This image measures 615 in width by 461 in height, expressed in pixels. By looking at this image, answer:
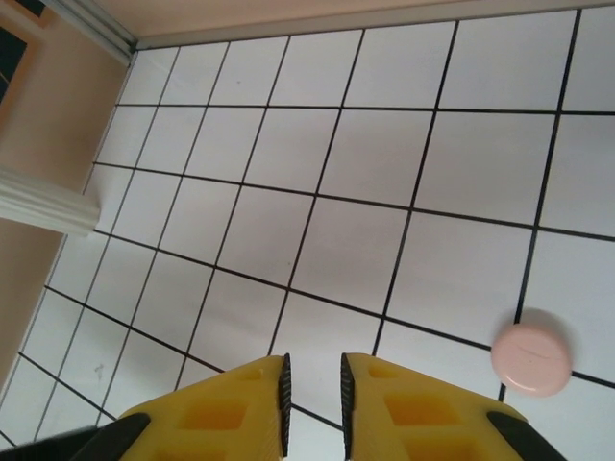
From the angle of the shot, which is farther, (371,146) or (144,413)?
(371,146)

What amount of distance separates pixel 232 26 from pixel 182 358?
0.45 m

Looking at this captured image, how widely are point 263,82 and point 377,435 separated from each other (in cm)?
47.3

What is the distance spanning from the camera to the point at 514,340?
0.27m

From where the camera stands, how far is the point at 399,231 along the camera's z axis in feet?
1.13

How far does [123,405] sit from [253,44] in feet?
1.56

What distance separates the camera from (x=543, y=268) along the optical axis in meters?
0.29

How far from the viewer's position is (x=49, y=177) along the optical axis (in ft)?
1.96

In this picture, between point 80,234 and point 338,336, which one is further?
point 80,234

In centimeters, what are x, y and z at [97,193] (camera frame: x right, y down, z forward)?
(-31.5, -6.2, 56.6)

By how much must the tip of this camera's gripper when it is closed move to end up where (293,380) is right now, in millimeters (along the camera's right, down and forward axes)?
(-15, 102, 259)

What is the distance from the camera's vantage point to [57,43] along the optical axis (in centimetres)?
58.7

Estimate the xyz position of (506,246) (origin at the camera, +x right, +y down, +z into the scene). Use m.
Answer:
(0.160, 0.009, 0.301)

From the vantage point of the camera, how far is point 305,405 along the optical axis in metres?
0.34

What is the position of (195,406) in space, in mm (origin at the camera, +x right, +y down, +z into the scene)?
(-20, 31, 68)

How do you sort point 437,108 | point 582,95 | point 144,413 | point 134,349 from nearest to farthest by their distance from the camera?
point 144,413, point 582,95, point 437,108, point 134,349

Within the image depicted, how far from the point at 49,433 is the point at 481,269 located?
1.798ft

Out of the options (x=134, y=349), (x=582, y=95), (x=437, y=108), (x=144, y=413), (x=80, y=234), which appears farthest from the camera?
(x=80, y=234)

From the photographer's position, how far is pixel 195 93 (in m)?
0.52

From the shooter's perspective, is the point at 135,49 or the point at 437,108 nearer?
the point at 437,108

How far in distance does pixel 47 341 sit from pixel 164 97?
385 mm

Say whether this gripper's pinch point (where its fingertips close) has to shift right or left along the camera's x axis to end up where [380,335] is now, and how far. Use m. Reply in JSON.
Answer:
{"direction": "right", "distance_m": 0.061}

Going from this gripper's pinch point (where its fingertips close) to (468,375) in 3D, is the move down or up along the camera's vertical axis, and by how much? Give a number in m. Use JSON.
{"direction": "down", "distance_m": 0.074}

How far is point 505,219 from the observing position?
1.006 feet

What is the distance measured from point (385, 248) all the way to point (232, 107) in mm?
279

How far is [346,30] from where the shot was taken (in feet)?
1.43

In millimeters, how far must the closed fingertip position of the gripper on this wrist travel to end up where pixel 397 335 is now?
245
